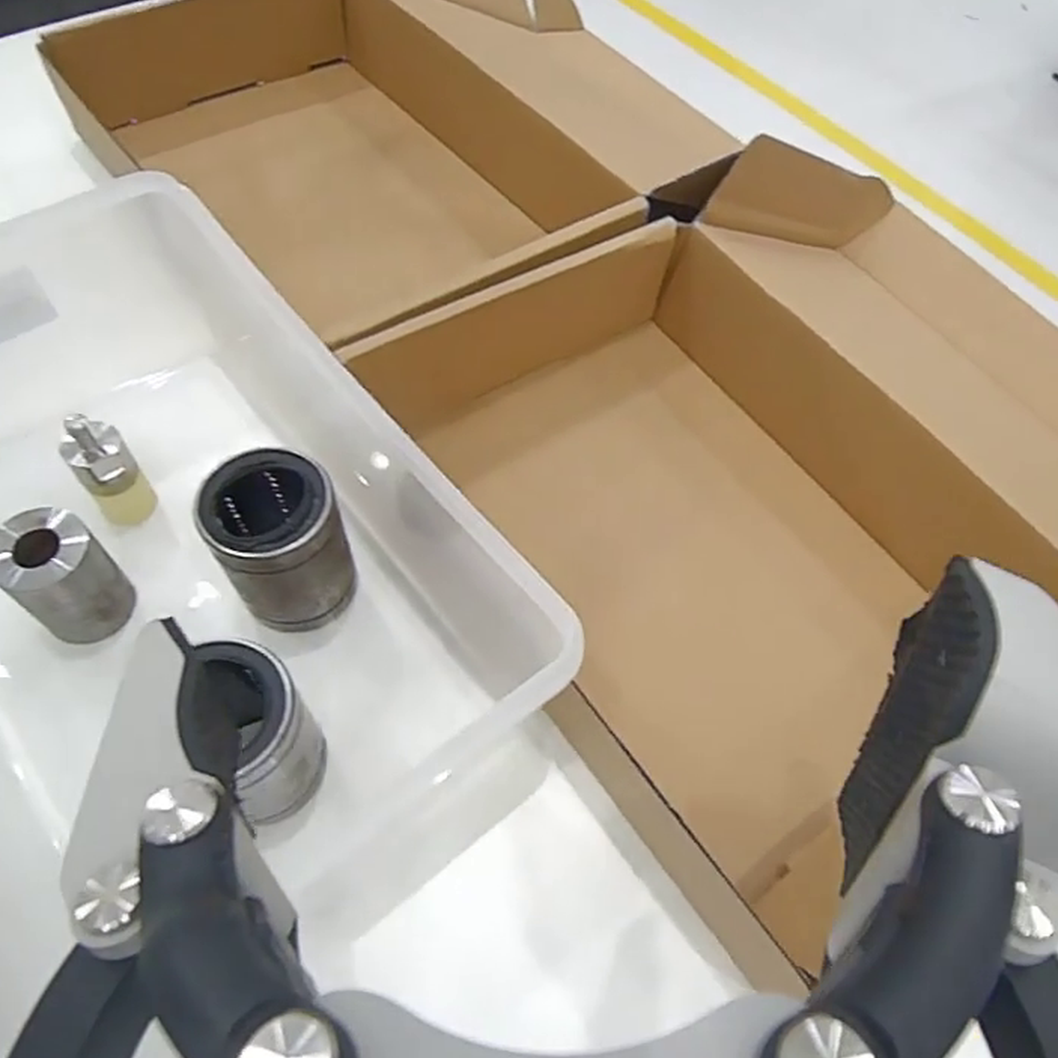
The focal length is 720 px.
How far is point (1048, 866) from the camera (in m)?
0.083
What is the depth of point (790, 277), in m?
0.422
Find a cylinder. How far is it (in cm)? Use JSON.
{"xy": [44, 557], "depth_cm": 28.6}
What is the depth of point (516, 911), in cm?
28.8
